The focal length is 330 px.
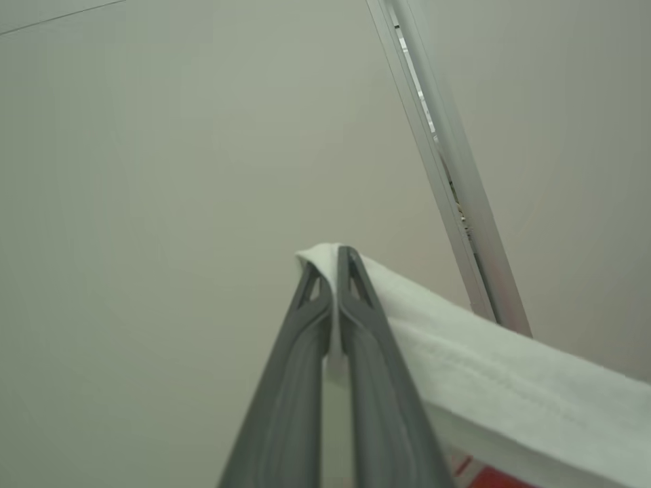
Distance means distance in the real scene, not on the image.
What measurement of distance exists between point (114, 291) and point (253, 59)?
38.3 centimetres

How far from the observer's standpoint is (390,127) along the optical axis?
484 millimetres

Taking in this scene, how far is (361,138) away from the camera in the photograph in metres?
0.482

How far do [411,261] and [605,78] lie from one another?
0.434 meters

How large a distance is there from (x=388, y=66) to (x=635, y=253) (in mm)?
477

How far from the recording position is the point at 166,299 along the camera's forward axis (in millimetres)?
465

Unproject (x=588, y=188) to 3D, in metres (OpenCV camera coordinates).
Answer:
(0.405, -0.085, 0.478)

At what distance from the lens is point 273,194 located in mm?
475

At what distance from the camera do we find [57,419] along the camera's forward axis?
45.6 centimetres

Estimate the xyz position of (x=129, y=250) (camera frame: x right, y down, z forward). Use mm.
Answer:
(-269, 9, 465)

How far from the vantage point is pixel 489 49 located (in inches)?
19.09

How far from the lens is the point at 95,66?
47.1 cm

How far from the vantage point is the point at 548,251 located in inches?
18.75

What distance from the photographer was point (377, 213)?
0.478 meters

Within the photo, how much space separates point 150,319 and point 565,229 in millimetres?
615

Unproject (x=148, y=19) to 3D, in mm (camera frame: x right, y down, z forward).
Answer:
(-260, -331, 477)

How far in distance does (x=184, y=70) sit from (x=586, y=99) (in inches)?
24.19

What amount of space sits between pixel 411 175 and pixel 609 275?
0.339m
